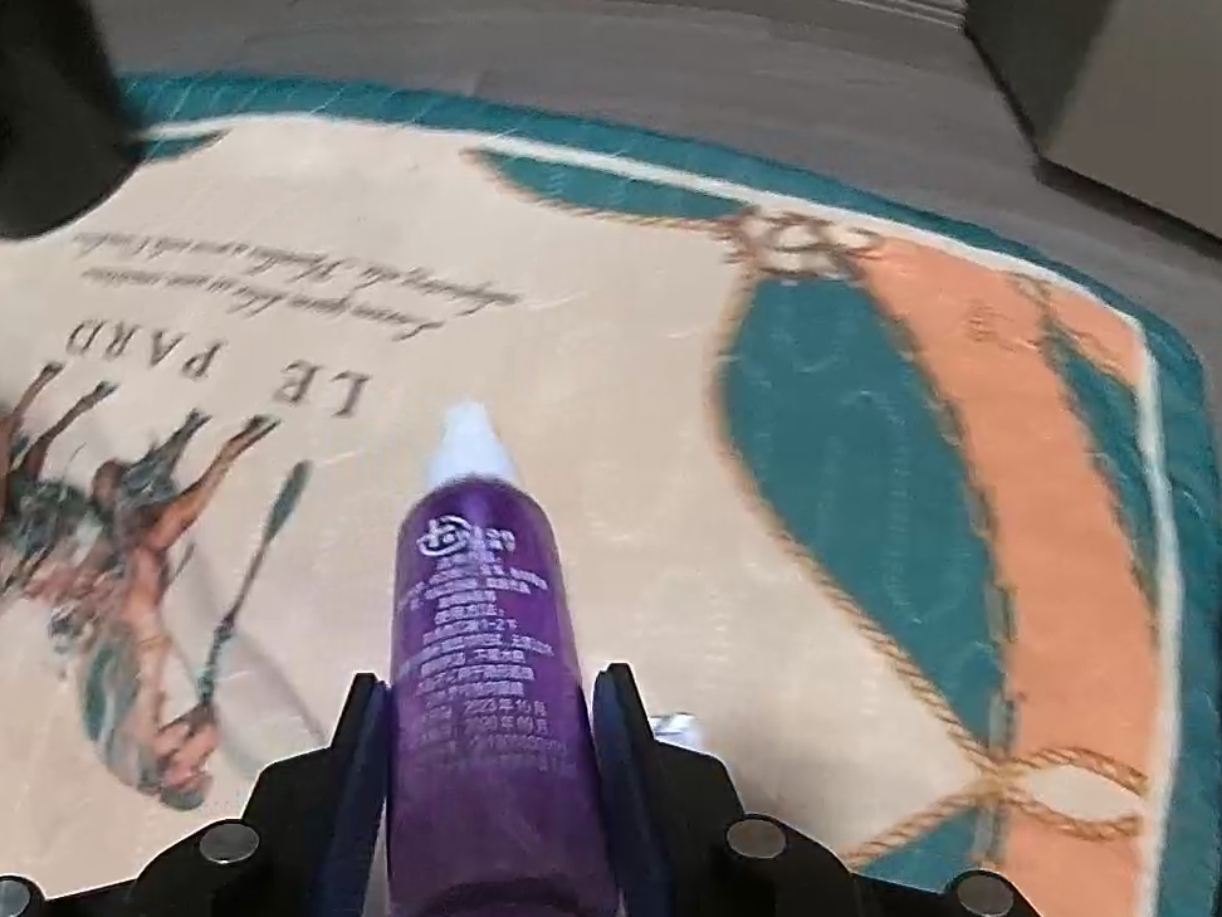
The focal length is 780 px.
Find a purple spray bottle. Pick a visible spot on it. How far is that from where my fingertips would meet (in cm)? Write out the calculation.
Where the fingertips would meet: pixel (503, 719), depth ≈ 12.9 cm
Purple spray bottle: pixel (498, 847), depth ≈ 8.9 cm
Forward = object depth - fingertip depth = 8.9 - 12.9 = -4.0 cm
Right of the fingertips ≈ -0.1 cm
Down from the fingertips ≈ 0.6 cm
Total distance = √(forward² + right² + down²) = √((-4.0)² + (-0.1)² + 0.6²) = 4.0 cm
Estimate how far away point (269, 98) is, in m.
0.270
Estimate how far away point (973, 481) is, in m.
0.177
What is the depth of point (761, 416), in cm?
19.3
